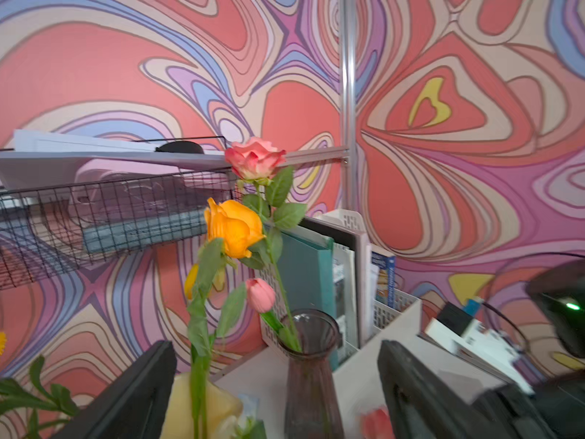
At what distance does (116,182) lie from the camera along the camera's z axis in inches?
10.30

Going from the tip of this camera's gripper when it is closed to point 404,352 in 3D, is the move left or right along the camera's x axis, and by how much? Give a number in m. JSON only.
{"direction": "right", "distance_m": 0.045}

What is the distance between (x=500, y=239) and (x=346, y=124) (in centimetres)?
46.0

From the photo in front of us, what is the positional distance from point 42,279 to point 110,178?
272 mm

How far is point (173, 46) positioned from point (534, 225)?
2.500 ft

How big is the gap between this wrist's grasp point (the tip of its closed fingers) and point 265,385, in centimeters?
53.2

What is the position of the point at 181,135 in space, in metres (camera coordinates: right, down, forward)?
(-0.229, -0.160, 0.483)

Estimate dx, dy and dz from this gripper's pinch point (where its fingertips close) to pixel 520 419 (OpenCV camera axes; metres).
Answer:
(0.200, 0.110, 0.131)

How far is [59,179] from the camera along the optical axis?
0.811 feet

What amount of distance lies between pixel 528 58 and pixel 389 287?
494mm

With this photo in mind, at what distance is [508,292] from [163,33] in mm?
850

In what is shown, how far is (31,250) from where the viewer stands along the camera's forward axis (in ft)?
1.170

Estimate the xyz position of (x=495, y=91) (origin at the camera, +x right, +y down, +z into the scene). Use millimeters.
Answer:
(387, -230, 499)

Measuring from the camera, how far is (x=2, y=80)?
31.4 cm

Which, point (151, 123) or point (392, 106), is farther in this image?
point (392, 106)

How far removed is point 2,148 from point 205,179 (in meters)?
0.298

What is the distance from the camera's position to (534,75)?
0.458 meters

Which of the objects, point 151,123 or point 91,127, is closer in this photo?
point 91,127

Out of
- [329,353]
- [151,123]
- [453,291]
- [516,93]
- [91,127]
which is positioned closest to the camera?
[329,353]

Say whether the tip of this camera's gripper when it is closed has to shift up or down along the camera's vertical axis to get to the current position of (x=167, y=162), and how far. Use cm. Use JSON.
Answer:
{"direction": "up", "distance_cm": 11.8}

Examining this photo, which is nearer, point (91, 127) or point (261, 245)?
point (261, 245)

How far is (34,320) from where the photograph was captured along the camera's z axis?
37.1 cm

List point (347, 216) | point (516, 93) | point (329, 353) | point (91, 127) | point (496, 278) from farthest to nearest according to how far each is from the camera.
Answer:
point (347, 216) → point (496, 278) → point (516, 93) → point (91, 127) → point (329, 353)

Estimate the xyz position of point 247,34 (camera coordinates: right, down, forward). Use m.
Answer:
(-0.103, -0.390, 0.540)

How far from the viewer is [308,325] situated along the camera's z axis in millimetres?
405

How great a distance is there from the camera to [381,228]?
757 millimetres

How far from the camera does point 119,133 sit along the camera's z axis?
41.3cm
